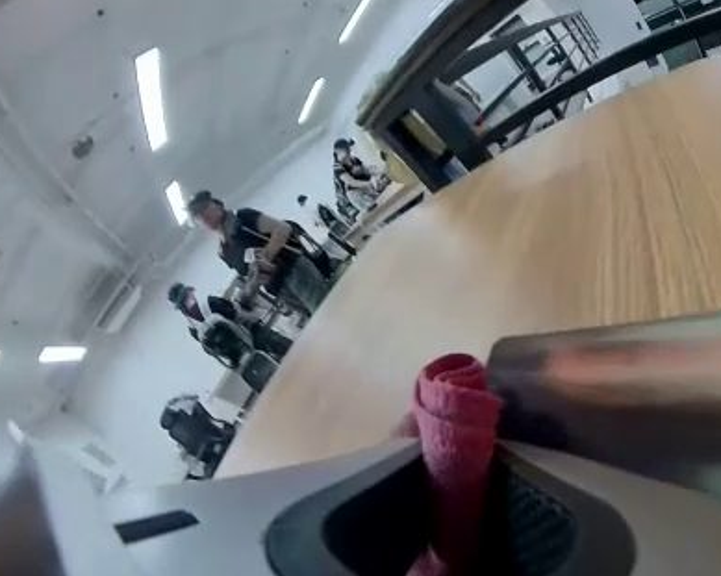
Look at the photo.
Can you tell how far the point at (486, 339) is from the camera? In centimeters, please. 16.2 cm or so.
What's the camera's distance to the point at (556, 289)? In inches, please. Roughly 5.4 in from the viewpoint.
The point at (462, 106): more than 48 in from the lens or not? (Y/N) N.
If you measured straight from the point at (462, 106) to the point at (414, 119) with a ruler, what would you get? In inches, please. Around 5.0 in.
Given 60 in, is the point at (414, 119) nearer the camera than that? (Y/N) Y.
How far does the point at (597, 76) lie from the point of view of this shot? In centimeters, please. 29.3 cm or so.
